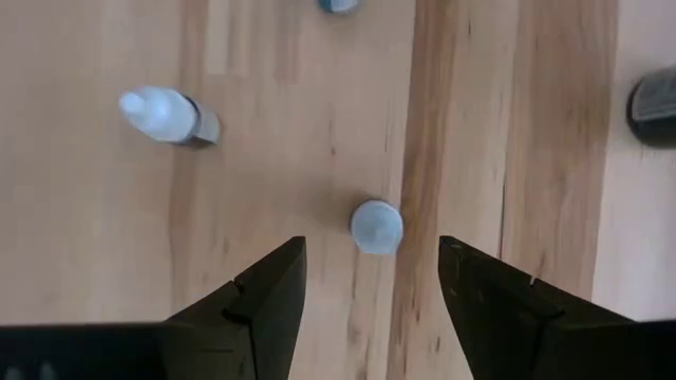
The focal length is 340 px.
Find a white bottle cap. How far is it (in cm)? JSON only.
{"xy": [376, 223], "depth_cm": 11.1}
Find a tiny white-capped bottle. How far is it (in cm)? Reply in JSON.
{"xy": [163, 112], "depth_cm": 10.8}
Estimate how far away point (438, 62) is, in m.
0.15
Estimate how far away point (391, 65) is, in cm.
14.6
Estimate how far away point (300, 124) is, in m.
0.15
